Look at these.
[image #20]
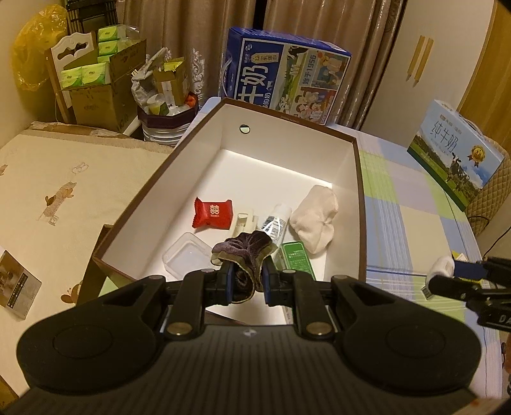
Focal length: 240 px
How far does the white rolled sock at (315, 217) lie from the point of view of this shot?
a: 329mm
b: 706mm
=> a
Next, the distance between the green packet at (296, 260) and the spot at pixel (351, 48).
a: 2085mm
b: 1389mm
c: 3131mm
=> b
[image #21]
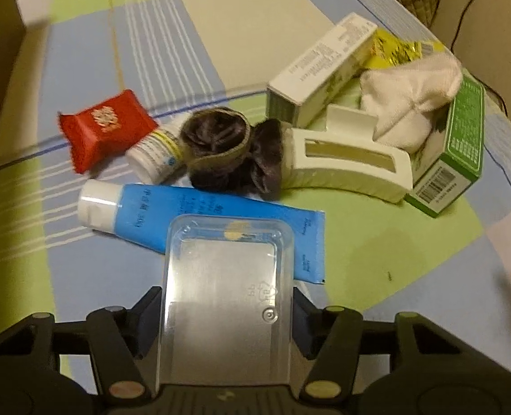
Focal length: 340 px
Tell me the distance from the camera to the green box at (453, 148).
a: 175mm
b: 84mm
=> a
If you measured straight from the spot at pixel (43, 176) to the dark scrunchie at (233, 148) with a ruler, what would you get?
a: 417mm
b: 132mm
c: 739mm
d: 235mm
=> b
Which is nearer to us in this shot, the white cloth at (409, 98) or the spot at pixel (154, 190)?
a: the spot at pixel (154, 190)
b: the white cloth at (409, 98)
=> a
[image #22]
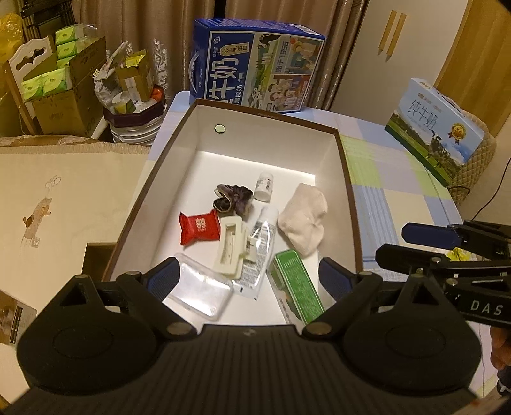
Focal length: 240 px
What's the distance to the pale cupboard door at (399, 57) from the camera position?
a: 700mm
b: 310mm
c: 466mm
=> a
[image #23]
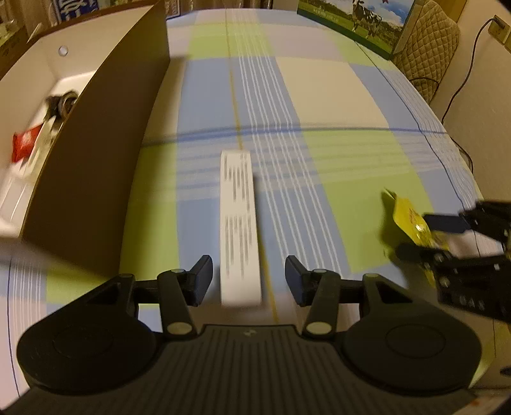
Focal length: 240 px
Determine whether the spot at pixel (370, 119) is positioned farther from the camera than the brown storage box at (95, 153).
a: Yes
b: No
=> a
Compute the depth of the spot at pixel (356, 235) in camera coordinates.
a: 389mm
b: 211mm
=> b
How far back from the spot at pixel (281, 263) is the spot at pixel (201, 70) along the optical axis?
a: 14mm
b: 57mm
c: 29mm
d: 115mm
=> d
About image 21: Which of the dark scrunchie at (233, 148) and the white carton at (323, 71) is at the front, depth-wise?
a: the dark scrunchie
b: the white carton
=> a
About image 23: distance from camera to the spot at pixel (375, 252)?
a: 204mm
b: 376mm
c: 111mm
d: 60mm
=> a
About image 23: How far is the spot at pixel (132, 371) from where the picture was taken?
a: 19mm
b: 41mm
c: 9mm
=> b
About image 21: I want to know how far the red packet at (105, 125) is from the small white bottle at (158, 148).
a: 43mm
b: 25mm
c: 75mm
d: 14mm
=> a
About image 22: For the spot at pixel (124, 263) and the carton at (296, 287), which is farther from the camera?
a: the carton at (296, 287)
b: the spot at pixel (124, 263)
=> a
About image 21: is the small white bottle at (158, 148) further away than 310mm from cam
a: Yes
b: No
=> b
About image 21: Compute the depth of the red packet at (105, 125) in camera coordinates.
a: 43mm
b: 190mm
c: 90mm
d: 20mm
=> b
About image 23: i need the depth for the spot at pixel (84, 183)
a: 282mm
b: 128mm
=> b
